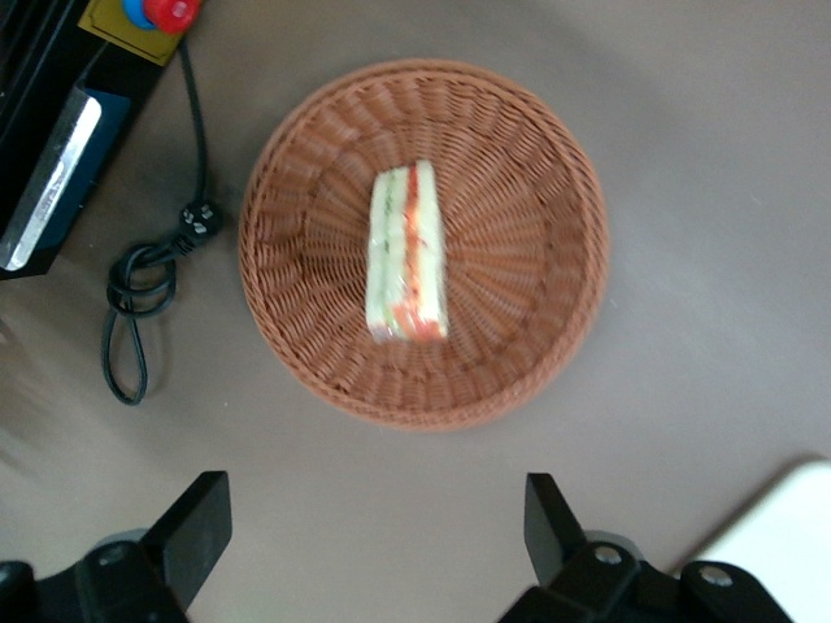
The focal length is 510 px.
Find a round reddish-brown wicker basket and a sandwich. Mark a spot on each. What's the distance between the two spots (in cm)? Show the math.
Round reddish-brown wicker basket: at (547, 157), depth ≈ 38.6 cm
Sandwich: at (407, 253), depth ≈ 35.3 cm
Offset in the image plane ≈ 13.3 cm
Depth offset = 38.6 − 35.3 = 3.3 cm
Distance = √(offset in the image plane² + depth offset²) = √(13.3² + 3.3²) = 13.7 cm
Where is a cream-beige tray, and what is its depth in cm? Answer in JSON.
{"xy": [778, 547], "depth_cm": 47.3}
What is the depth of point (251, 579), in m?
0.54
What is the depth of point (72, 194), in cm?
42.1
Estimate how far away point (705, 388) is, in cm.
45.4
